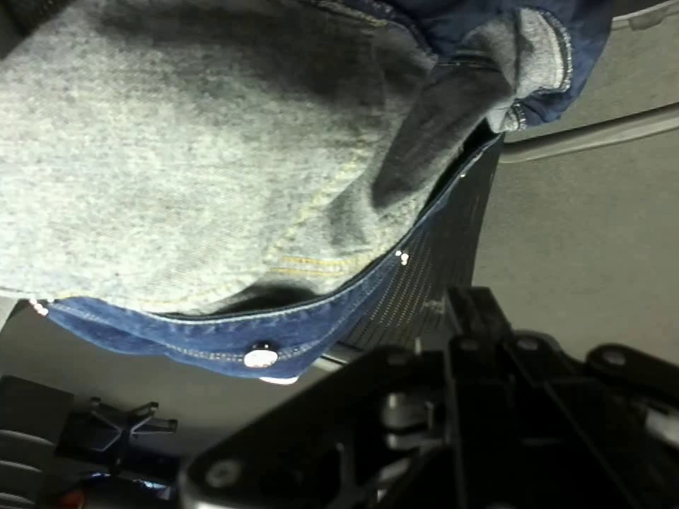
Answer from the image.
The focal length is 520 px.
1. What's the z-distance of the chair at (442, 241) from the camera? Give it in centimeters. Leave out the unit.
47.4
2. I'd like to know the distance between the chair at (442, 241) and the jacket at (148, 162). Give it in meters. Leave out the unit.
0.323
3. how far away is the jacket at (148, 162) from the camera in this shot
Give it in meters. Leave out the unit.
0.198
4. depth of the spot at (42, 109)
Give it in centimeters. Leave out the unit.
18.2
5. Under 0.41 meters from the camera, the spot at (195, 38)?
yes
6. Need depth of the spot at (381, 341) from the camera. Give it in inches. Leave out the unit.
15.9
